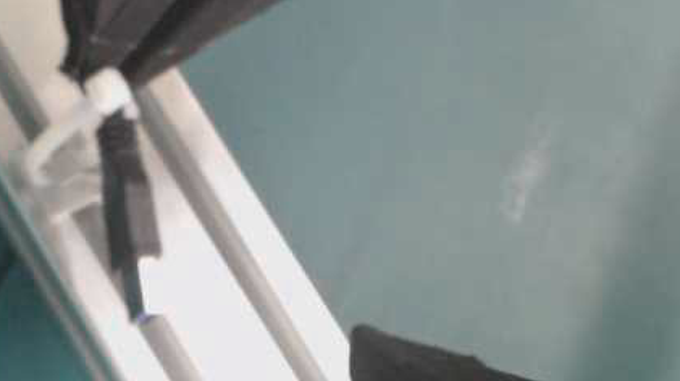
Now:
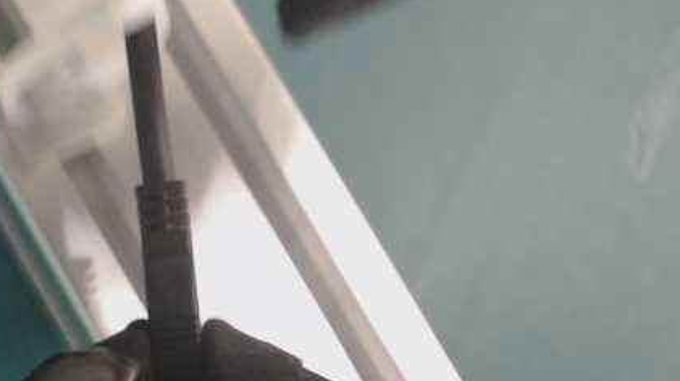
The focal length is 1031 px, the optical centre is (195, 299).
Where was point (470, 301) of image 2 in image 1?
[380, 314]
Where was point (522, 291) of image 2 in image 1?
[420, 306]
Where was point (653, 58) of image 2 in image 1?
[524, 128]
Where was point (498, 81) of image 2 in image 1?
[401, 148]
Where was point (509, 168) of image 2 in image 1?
[410, 214]
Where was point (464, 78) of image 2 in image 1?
[374, 146]
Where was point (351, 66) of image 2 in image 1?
[287, 140]
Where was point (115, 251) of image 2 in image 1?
[108, 276]
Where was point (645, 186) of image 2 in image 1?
[517, 226]
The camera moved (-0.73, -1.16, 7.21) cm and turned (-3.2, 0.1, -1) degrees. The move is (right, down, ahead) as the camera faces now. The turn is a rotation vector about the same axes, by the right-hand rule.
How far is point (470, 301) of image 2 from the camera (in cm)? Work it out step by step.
Match in image 1: (380, 314)
Lens distortion: small
Corrected for the turn = (380, 314) rotated by (3.2, -0.1, 1) degrees = (378, 260)
Parallax in x = 378 - 470 = -92 px
Pixels from centre = 378 - 195 = 183 px
Depth = (focal length · move right - pixels from centre · move ahead) / parallax = (1031 · (-0.73) - 183 · 7.21) / (-92) = (-752.63 - 1319.43) / (-92) = -2072.06 / (-92) = 22.5 cm
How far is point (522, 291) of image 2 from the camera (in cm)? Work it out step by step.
Match in image 1: (420, 306)
Lens distortion: small
Corrected for the turn = (420, 306) rotated by (3.2, -0.1, 1) degrees = (419, 252)
Parallax in x = 419 - 522 = -103 px
Pixels from centre = 419 - 195 = 224 px
Depth = (focal length · move right - pixels from centre · move ahead) / parallax = (1031 · (-0.73) - 224 · 7.21) / (-103) = (-752.63 - 1615.04) / (-103) = -2367.67 / (-103) = 23.0 cm
